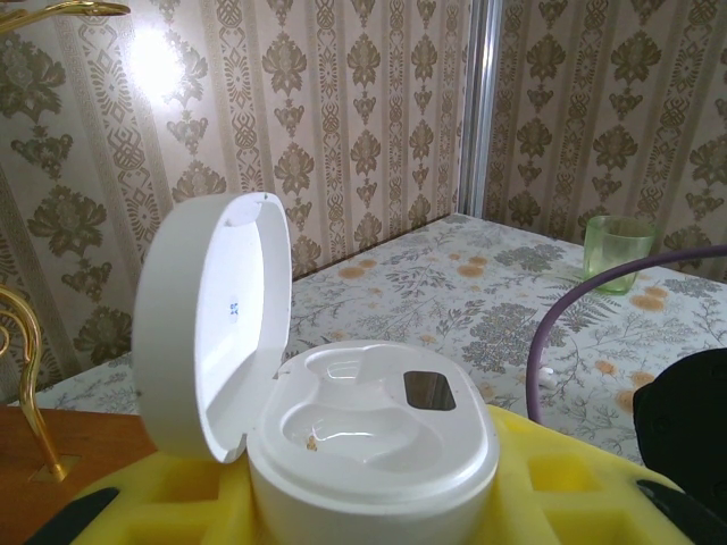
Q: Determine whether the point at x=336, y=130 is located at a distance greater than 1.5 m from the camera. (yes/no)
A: no
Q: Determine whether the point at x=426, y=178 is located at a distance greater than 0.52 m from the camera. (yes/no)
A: yes
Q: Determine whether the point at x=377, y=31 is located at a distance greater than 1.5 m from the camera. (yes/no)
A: no
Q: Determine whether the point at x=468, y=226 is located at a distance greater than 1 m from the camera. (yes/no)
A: no
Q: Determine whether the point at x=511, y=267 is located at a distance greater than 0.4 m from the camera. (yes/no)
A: yes
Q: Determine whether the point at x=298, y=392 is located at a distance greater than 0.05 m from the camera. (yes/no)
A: yes
